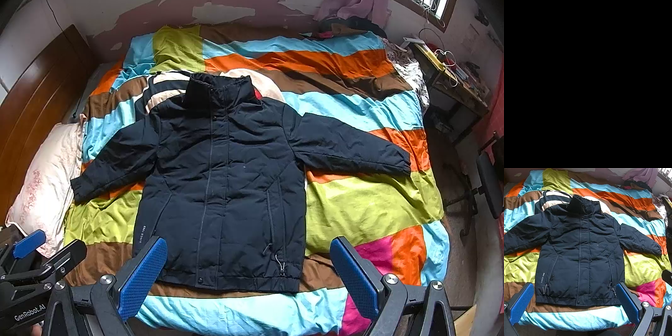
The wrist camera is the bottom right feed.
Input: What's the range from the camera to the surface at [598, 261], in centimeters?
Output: The camera is 55.6 centimeters from the surface at [598, 261].
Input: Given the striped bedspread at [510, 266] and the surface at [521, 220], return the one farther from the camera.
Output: The more distant is the surface at [521, 220].
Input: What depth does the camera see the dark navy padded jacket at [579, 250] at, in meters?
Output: That's 0.577 meters.
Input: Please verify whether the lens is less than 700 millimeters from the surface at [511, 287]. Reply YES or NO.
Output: YES
